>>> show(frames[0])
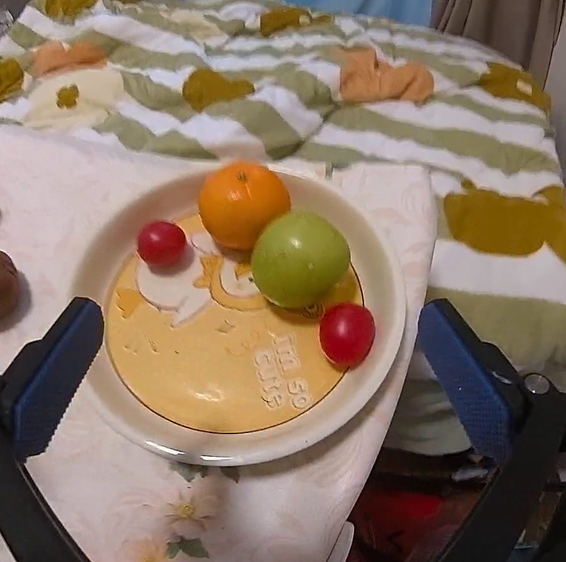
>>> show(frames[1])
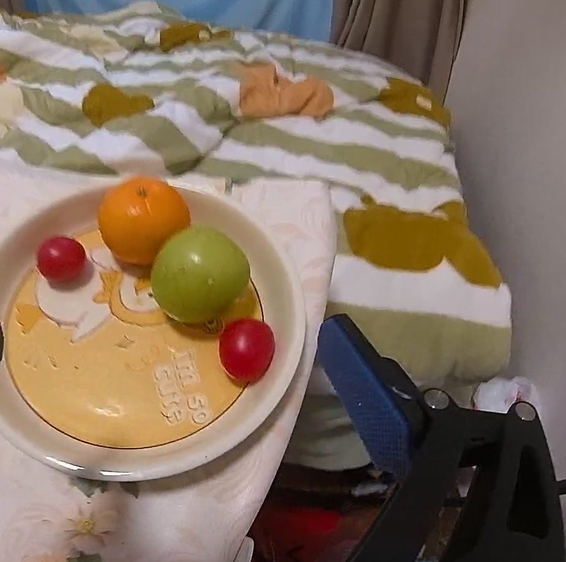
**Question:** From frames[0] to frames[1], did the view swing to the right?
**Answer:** yes

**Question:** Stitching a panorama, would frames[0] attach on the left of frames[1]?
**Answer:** yes

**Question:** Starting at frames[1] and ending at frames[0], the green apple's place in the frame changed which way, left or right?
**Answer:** right

